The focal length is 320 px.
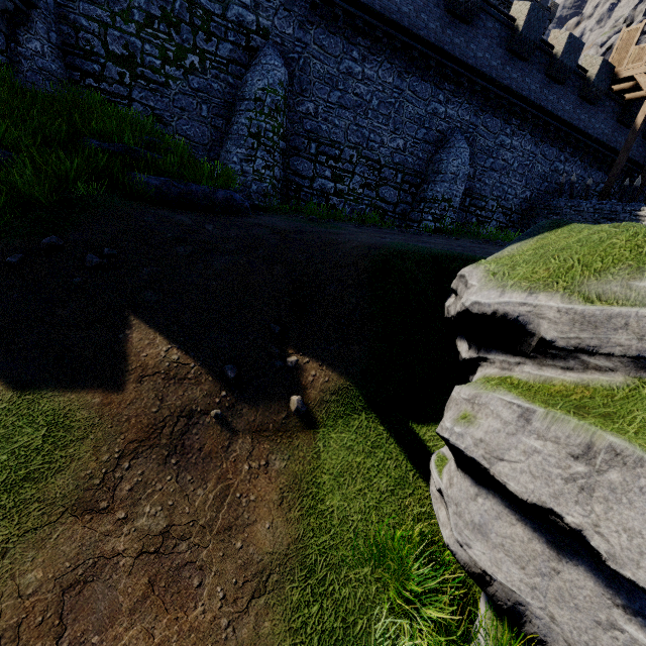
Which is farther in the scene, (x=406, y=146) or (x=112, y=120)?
(x=406, y=146)

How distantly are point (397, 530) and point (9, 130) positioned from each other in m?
11.3

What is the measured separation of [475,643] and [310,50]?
18.5 meters

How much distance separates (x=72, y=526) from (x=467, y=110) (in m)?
21.9

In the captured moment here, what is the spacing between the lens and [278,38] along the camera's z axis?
13.3 meters

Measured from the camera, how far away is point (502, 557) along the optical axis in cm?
328

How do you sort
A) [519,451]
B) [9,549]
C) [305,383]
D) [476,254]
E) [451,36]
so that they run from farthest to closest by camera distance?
[451,36]
[476,254]
[305,383]
[9,549]
[519,451]

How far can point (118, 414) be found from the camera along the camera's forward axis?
184 inches

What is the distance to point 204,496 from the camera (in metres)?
4.43

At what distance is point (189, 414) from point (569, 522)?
4.79m

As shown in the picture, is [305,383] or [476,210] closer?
[305,383]

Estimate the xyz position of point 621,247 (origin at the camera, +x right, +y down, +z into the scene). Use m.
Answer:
(2.85, -0.72, 3.09)

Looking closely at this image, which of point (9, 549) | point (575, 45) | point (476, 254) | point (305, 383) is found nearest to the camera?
point (9, 549)

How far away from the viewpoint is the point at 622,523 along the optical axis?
2.24 m

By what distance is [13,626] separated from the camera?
298 centimetres

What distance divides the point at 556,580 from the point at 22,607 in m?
5.00

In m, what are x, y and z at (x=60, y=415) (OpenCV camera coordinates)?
(-3.58, 1.26, 4.39)

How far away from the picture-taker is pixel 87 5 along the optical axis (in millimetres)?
11180

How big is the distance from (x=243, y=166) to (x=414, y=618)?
14.5 meters

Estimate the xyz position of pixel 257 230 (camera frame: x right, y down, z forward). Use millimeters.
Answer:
(-1847, -2620, 9164)

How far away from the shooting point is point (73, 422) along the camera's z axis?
4.39 meters

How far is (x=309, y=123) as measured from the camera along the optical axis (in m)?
14.9
